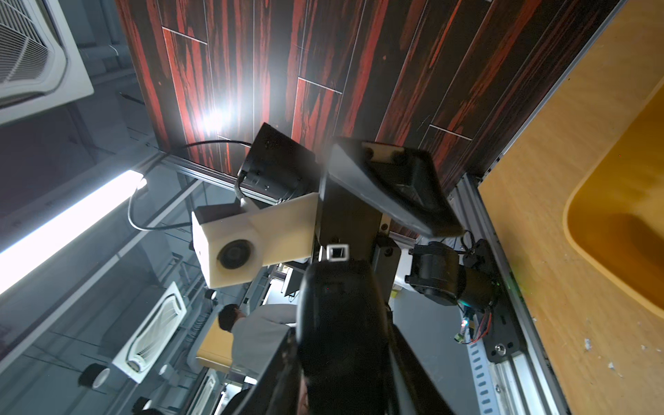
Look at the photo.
depth of the point at [517, 233]
[inches] No need to be exact. Digits only.
Answer:
16
Could you estimate how far the point at [497, 329] is from the camera, in inches? No need to be exact. Digits only.
Answer:
15
What is the distance between the point at [562, 259] and the point at [380, 251], measured point to point, in inches? No need to be exact. Digits only.
Answer:
12
Range to the point at [457, 102], in inches? No need to be exact. Digits only.
Answer:
21
